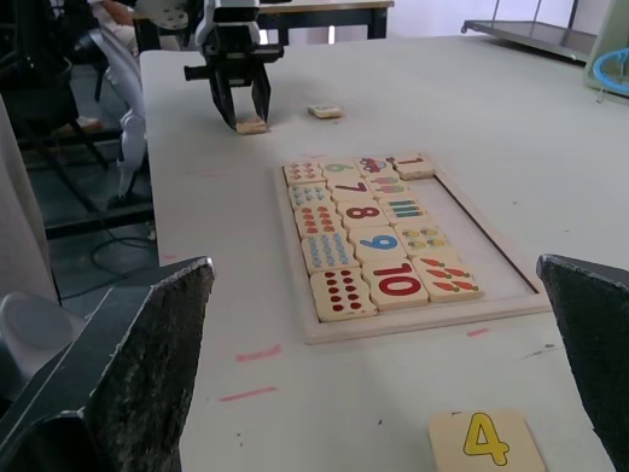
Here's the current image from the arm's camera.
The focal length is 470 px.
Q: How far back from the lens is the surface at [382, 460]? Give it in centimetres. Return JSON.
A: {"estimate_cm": 16.6}
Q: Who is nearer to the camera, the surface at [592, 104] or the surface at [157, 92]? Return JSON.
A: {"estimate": "surface at [592, 104]"}
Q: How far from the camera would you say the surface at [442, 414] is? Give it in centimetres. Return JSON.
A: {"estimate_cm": 17.5}
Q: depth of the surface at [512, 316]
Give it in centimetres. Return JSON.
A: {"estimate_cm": 22.7}
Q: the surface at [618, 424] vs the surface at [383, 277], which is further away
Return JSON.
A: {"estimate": "surface at [383, 277]"}
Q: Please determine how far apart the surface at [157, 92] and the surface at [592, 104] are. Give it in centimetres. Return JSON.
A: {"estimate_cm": 51.2}
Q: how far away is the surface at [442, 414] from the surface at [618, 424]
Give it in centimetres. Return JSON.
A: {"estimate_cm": 10.8}
